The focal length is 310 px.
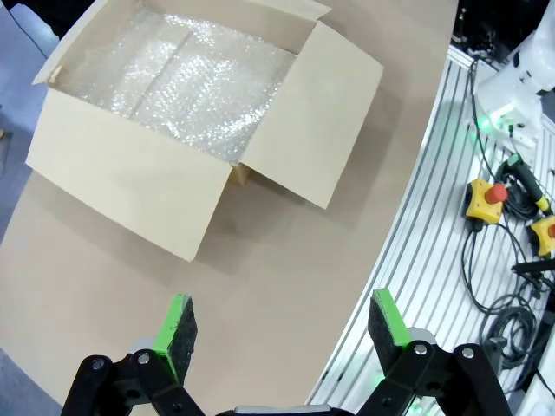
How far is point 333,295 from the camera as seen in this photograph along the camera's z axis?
1.439 feet

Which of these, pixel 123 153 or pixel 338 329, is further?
pixel 338 329

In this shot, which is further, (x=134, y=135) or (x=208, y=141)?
(x=208, y=141)

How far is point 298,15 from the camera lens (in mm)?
405

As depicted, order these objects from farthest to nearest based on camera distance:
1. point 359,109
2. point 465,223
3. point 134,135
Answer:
point 465,223 → point 359,109 → point 134,135

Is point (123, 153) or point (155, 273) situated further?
point (155, 273)

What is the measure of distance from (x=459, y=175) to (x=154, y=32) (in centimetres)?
72.7

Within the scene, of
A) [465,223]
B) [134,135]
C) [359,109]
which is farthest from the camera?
[465,223]

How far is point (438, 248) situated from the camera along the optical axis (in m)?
0.632

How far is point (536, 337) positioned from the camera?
1.983ft

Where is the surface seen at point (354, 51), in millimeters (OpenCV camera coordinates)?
(105, -257, 411)

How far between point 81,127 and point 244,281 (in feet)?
1.059

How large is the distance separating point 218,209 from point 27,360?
45.1 cm

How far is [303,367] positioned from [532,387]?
0.664 m

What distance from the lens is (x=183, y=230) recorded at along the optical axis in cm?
36.6

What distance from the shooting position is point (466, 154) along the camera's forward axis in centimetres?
68.0

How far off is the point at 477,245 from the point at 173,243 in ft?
2.136

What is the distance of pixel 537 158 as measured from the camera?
720 mm

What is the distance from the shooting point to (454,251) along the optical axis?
63.3 cm

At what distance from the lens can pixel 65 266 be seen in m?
0.420

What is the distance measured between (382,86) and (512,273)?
1.829 ft

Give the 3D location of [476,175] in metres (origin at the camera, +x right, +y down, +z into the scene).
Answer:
(0.480, -0.120, 0.673)

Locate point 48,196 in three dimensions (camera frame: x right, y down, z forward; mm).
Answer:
(-407, -48, 436)
